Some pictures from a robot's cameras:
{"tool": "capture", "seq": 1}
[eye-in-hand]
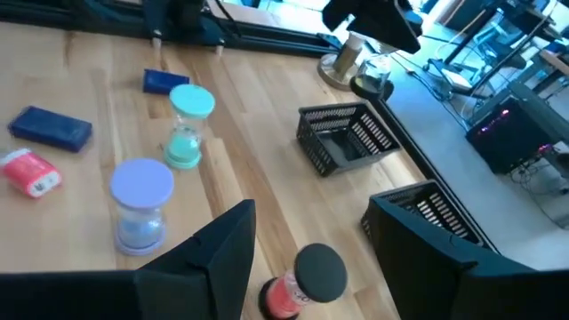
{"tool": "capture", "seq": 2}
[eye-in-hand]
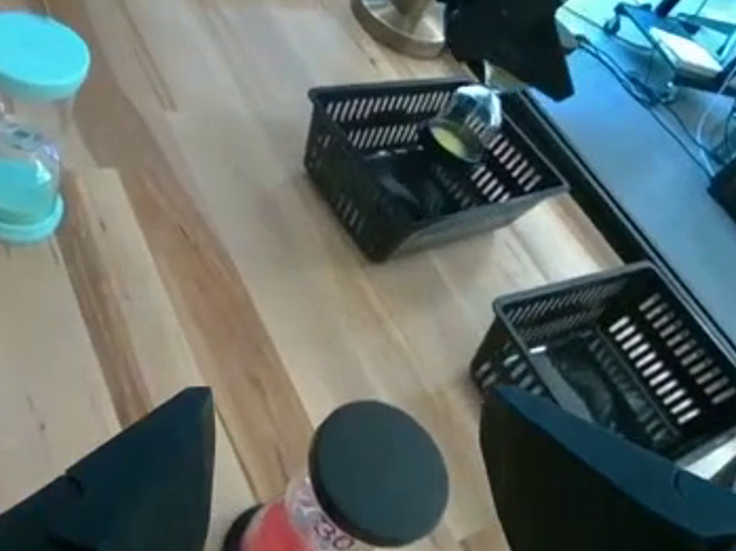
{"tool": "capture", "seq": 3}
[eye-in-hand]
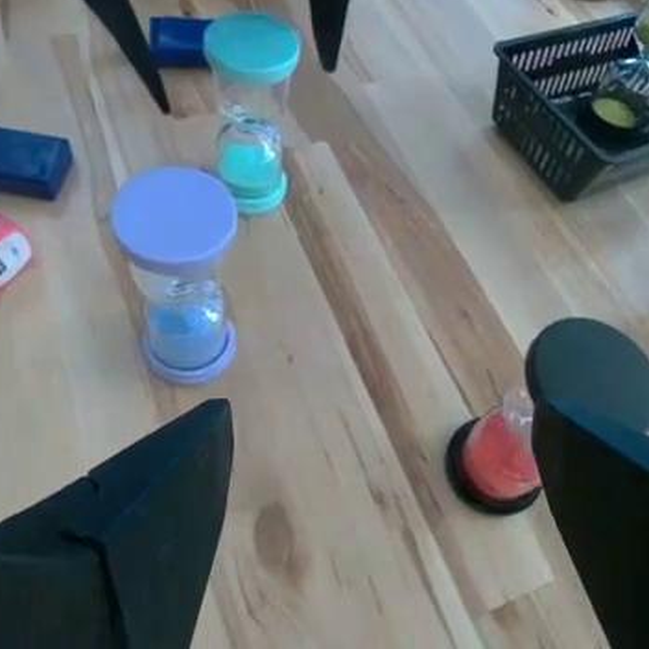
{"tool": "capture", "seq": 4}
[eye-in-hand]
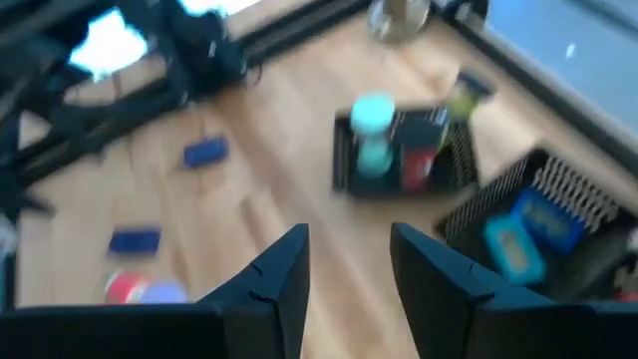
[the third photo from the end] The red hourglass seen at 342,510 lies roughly 10 centimetres from the fingertips.
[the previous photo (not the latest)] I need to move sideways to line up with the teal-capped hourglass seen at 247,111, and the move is 6 centimetres to the left.
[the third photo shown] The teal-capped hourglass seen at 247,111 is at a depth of 30 centimetres.
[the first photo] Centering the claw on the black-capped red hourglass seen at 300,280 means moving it 0 centimetres to the left and 11 centimetres down.
